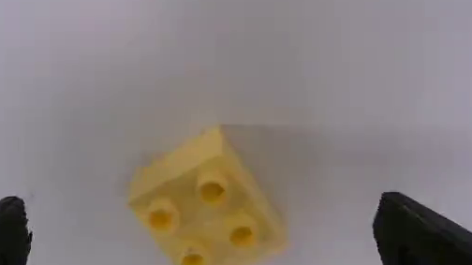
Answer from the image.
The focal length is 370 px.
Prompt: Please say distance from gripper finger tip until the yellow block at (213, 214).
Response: approx. 0.6 cm

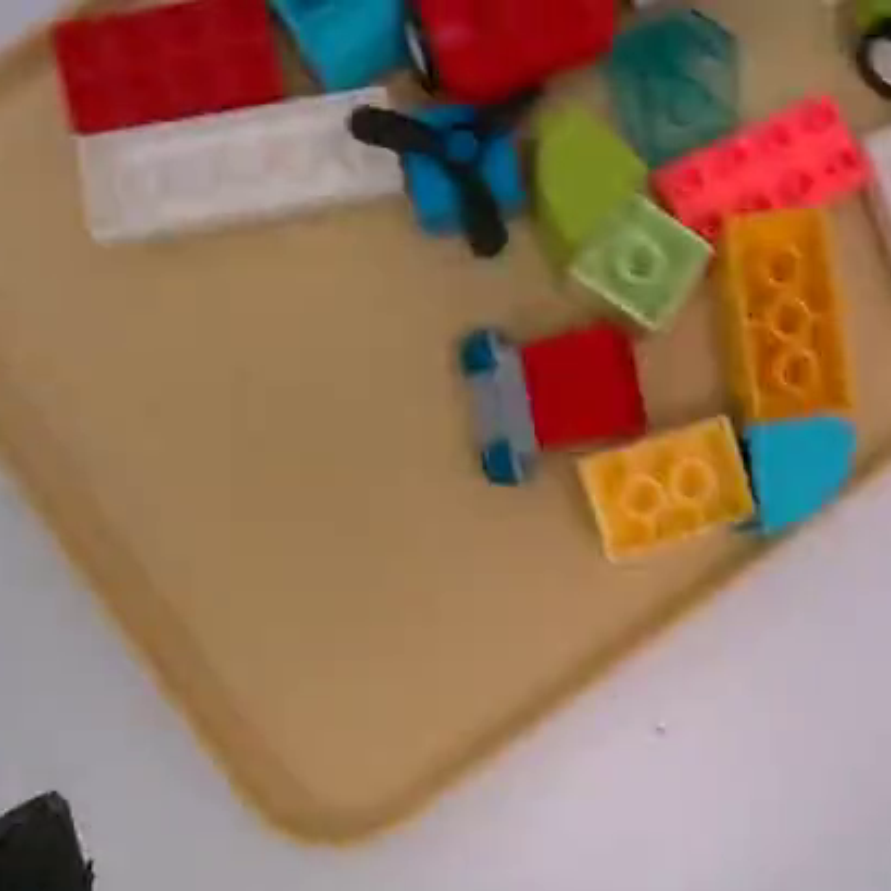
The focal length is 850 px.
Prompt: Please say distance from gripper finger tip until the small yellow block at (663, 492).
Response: approx. 17.9 cm

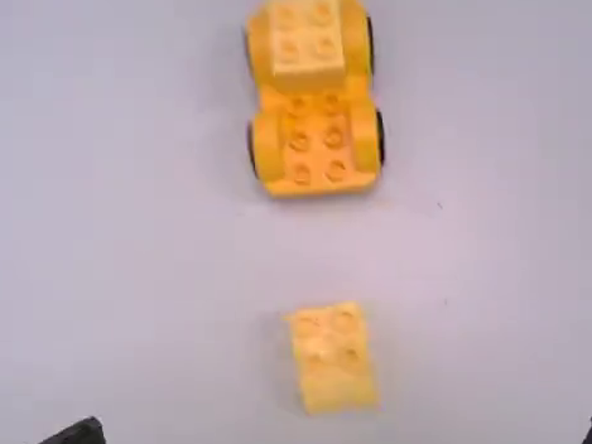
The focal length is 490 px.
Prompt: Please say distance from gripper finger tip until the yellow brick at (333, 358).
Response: approx. 11.7 cm

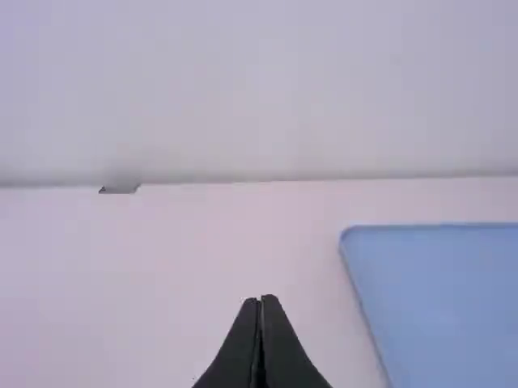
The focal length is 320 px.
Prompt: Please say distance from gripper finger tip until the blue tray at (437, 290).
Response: approx. 32.7 cm

